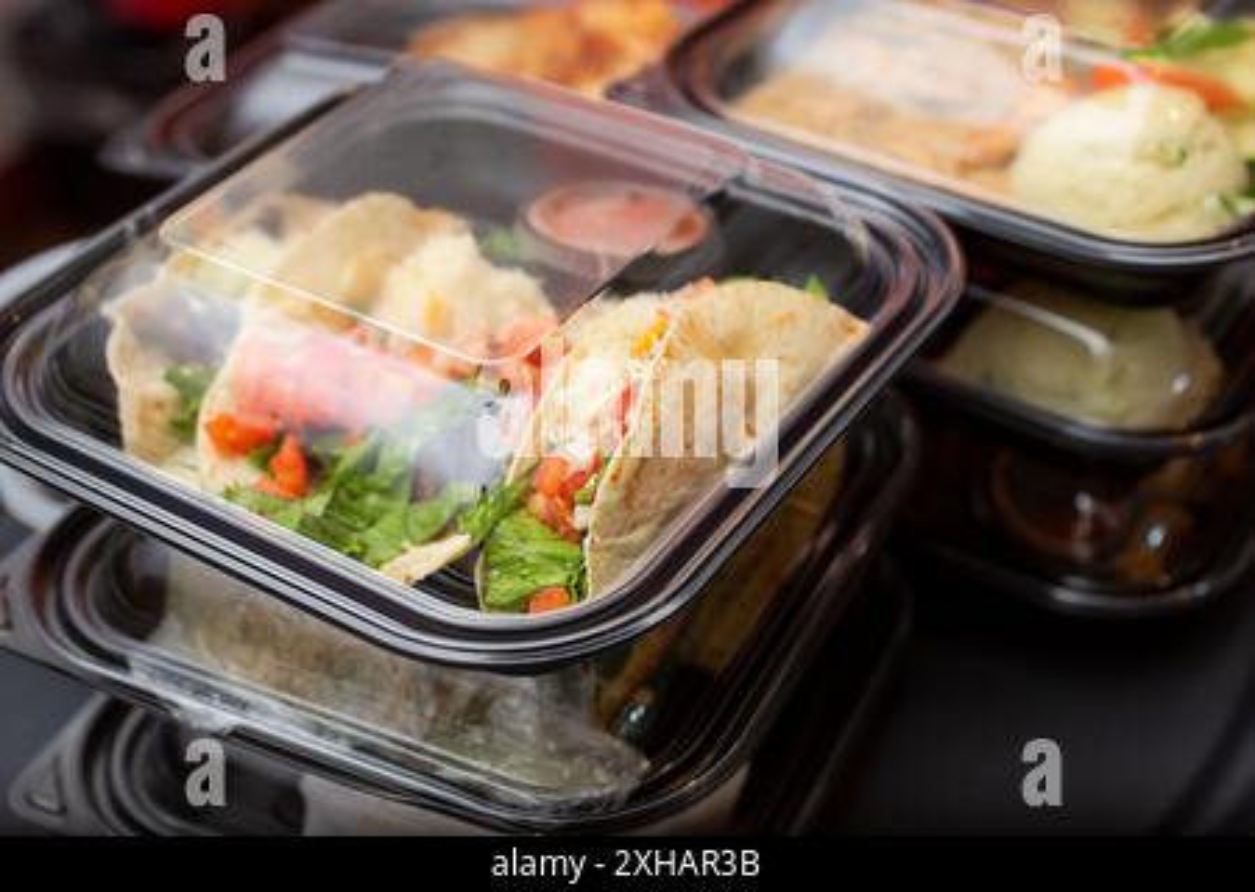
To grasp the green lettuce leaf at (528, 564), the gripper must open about 2.4 cm.
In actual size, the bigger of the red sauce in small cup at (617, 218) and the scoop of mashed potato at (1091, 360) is the scoop of mashed potato.
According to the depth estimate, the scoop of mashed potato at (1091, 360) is 69.9 cm from the camera.
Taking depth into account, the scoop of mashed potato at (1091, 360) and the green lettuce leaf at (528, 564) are 20.8 cm apart.
